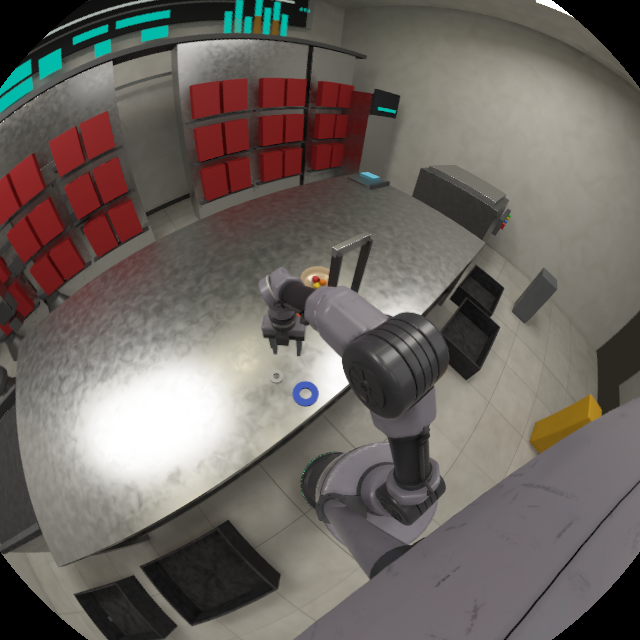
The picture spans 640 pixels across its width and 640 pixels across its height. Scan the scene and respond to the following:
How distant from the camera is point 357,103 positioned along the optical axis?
110.68 inches

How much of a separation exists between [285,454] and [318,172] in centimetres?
448.4

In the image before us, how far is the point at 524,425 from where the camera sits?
1636 mm

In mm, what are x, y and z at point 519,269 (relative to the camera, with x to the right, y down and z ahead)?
(3658, -926, 3224)

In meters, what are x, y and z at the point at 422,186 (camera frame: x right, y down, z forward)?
(1.381, -1.799, 2.657)

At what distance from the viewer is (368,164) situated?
3.756 metres

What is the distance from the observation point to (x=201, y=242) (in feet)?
4.565

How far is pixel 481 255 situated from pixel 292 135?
360.6 cm

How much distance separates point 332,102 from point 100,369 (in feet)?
14.520

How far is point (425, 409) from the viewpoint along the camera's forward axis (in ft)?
0.784

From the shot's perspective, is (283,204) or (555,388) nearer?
(283,204)

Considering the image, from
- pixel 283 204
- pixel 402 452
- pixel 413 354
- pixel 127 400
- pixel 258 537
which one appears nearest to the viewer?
pixel 413 354

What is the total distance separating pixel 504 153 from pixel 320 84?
122.89 inches

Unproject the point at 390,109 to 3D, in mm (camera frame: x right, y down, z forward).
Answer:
(1226, -3661, 2868)

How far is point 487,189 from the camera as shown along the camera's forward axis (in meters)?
2.366

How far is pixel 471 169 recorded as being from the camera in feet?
9.781

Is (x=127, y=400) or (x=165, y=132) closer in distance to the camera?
(x=127, y=400)

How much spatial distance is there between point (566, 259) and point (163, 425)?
5.205 meters

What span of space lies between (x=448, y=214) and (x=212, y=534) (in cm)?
405.7

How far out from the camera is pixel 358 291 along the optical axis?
117.5cm

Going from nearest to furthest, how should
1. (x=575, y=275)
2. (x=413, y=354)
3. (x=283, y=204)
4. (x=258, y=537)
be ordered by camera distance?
(x=413, y=354) < (x=258, y=537) < (x=283, y=204) < (x=575, y=275)

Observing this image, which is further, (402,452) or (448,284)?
(448,284)

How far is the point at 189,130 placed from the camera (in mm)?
1974
